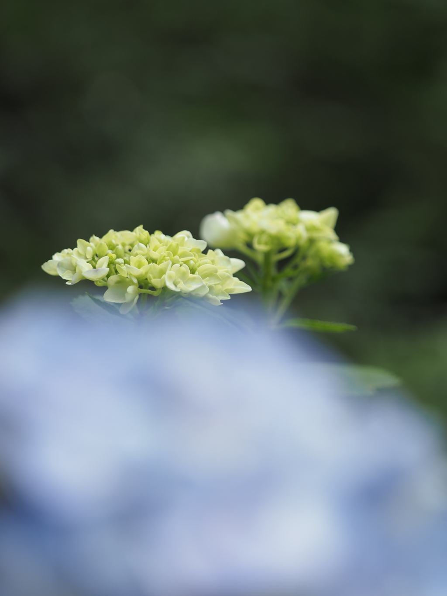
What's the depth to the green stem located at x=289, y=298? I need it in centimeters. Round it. 51 centimeters.
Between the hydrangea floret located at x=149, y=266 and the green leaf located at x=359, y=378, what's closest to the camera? The hydrangea floret.
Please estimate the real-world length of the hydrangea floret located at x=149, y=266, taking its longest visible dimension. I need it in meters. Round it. 0.08 meters.
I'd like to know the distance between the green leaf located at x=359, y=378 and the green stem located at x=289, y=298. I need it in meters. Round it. 0.08 meters.
